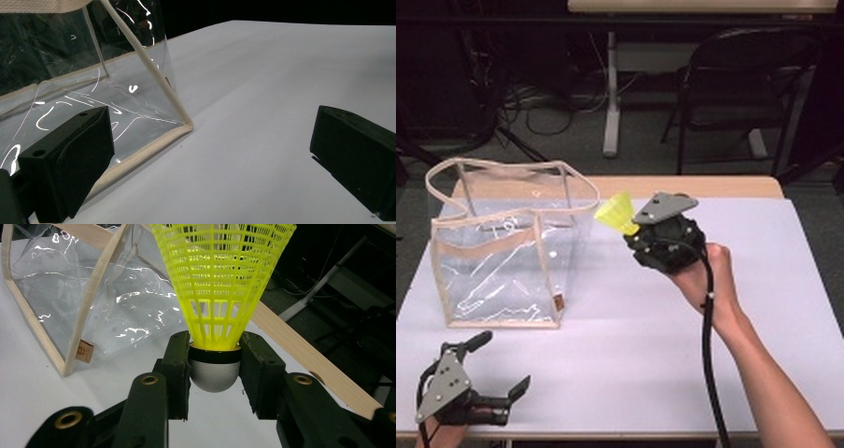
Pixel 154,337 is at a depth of 331 mm.
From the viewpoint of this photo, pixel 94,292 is 218 mm away.
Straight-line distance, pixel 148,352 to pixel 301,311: 1536 mm.
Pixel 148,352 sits 313 mm from the camera.
